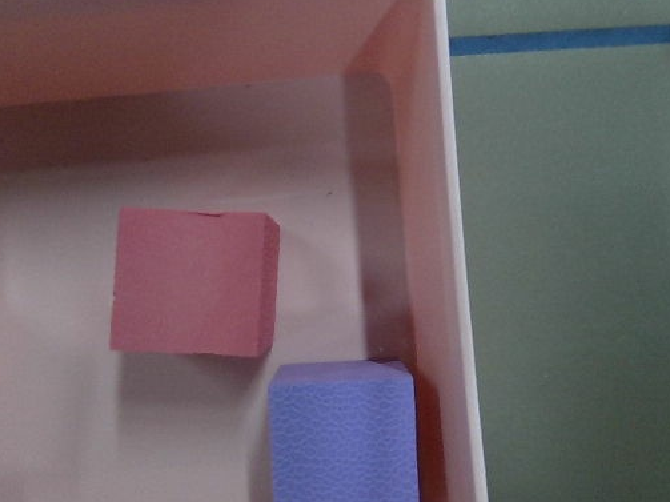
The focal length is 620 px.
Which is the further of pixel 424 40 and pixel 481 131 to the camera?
pixel 481 131

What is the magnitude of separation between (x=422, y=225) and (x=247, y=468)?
6.08 inches

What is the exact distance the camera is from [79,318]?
12.65 inches

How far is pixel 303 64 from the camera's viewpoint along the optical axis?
310mm

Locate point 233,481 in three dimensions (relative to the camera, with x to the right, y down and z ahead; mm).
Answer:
(-52, 118, 315)

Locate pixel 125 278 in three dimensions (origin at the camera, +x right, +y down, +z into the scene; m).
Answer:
(-0.088, 0.012, 0.261)

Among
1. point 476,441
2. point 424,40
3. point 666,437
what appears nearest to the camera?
point 476,441

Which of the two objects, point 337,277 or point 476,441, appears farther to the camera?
point 337,277

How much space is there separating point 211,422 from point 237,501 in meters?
0.042

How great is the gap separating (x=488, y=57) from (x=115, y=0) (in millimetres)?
189

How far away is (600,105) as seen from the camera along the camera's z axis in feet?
1.067

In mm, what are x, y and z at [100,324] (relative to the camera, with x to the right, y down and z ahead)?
(-122, 38, 321)

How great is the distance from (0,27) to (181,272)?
12.2 centimetres

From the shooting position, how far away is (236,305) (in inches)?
10.22

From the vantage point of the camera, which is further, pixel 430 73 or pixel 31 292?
pixel 31 292

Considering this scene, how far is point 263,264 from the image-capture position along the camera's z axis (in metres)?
0.263

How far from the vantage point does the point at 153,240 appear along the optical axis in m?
0.262

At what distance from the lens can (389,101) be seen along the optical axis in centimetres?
32.4

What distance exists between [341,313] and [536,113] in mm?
147

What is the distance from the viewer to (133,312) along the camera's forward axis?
26.0cm

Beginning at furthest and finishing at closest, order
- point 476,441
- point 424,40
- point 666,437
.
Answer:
1. point 666,437
2. point 424,40
3. point 476,441

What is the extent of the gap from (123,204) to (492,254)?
19.5cm

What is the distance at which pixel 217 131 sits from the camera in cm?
32.5
